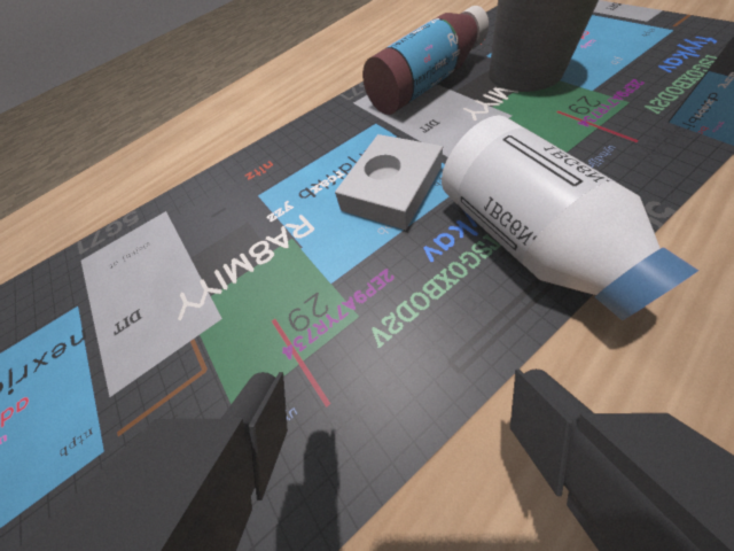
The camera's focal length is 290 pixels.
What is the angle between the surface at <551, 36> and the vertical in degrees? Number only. 4
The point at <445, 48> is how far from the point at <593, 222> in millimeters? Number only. 204
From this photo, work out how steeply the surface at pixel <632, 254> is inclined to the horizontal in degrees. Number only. 35
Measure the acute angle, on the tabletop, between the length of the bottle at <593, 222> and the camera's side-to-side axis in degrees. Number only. 61
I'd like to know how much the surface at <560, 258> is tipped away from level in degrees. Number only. 73
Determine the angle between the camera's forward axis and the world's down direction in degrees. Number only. 32
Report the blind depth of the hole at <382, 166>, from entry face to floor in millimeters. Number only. 10
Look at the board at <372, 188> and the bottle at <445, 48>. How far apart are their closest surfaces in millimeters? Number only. 43
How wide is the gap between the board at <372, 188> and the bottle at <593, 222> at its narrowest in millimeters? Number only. 13
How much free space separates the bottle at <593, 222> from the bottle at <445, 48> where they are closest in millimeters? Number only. 99
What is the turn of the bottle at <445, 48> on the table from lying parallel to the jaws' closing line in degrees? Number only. 42
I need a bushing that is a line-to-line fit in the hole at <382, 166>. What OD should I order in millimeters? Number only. 25
